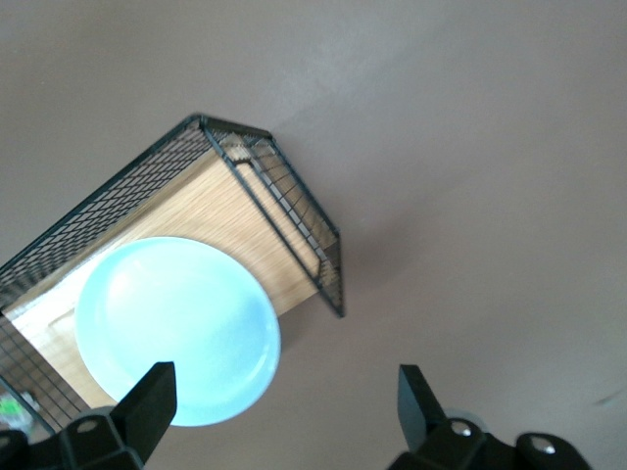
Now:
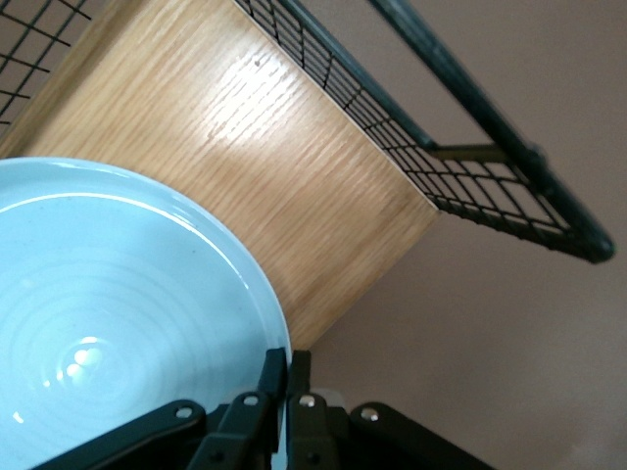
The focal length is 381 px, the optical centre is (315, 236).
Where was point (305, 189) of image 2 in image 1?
[275, 252]
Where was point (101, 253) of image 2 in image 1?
[177, 263]
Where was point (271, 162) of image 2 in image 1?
[262, 237]
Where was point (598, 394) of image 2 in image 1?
[463, 401]
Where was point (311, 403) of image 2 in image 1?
on the gripper
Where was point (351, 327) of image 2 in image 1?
[306, 321]
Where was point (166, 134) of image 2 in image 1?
[216, 215]
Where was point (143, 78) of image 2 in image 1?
[211, 190]
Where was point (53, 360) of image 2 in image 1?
[144, 305]
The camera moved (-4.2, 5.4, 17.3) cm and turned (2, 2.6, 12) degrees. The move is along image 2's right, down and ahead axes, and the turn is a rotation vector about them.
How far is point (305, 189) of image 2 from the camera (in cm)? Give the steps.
In image 1: (275, 252)
Lens distortion: small
Without the rotation = (275, 252) rotated by (-2, -2.6, -12) degrees = (263, 275)
Shift in y = 275 - 189 = 86 px
Pixels from centre = 275 - 236 = 39 px
Depth = (focal length * move down - pixels from centre * move ahead) / shift = (381 * 5.4 - 39 * 17.3) / 86 = (2057.4 - 674.7) / 86 = 1382.7 / 86 = 16.1 cm
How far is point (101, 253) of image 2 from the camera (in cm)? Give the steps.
In image 1: (177, 263)
Lens distortion: small
Without the rotation = (177, 263) rotated by (-2, -2.6, -12) degrees = (167, 307)
Shift in x = 167 - 101 = 66 px
Pixels from centre = 167 - 315 = -148 px
Depth = (focal length * move right - pixels from centre * move ahead) / shift = (381 * (-4.2) - (-148) * 17.3) / 66 = (-1600.2 - (-2560.4)) / 66 = 960.2 / 66 = 14.5 cm
